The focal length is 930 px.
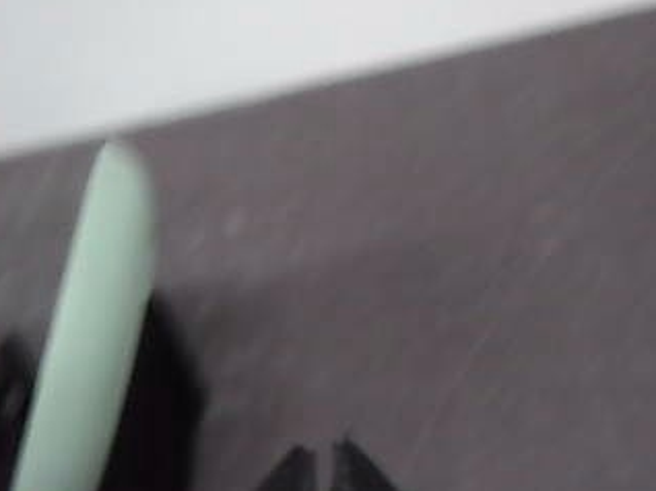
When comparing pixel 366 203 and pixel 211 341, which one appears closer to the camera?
pixel 211 341

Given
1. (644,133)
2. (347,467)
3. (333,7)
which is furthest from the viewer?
(333,7)

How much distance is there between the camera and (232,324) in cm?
54.9

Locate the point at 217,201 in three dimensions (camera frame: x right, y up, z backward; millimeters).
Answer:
(-79, 32, -663)

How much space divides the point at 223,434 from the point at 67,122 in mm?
407

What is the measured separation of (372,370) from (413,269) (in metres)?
0.084

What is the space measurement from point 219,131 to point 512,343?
0.352 metres

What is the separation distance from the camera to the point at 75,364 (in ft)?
1.050

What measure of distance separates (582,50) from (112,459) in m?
0.506

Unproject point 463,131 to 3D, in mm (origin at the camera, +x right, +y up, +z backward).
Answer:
(96, 81, -662)

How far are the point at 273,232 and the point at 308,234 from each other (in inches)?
0.99

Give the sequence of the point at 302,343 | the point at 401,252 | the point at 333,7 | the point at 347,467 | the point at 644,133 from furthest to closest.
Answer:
the point at 333,7
the point at 644,133
the point at 401,252
the point at 302,343
the point at 347,467

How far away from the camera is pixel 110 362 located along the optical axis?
33.2cm

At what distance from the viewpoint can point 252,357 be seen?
1.709ft

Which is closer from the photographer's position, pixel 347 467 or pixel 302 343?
pixel 347 467

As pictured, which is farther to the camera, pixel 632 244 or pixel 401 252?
pixel 401 252

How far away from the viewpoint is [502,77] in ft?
2.342

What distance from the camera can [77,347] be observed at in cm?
32.0

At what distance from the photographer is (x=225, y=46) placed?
75.7 centimetres

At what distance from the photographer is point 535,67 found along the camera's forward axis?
715mm

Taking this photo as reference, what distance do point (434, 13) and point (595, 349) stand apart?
371 mm

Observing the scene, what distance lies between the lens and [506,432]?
0.438m

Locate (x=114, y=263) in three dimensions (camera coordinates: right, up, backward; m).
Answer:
(-0.077, -0.006, -0.338)
